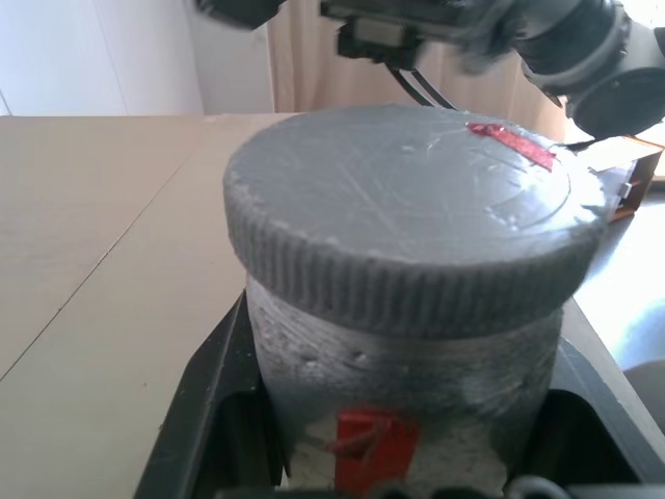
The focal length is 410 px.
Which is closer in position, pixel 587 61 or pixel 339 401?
pixel 339 401

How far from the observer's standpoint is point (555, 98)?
0.917 feet

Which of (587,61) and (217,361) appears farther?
(587,61)

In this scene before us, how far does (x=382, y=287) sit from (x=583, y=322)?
0.259 metres

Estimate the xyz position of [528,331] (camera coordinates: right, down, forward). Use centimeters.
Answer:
(2.7, 1.1, 5.7)

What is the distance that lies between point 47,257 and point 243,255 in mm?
384

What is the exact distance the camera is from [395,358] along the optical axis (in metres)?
0.055

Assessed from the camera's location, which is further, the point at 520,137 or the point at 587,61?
the point at 587,61

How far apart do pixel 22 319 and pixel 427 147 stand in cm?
34.0

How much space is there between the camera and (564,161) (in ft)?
0.201

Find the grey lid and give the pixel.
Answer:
(405, 224)

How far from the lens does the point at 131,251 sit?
1.189ft

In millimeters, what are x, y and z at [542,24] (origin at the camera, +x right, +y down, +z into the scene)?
(119, -128, 229)

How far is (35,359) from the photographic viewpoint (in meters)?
0.264

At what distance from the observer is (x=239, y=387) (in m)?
0.061

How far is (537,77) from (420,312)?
27.5 centimetres

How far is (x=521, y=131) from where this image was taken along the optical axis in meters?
0.067

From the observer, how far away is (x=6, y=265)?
34.8 cm
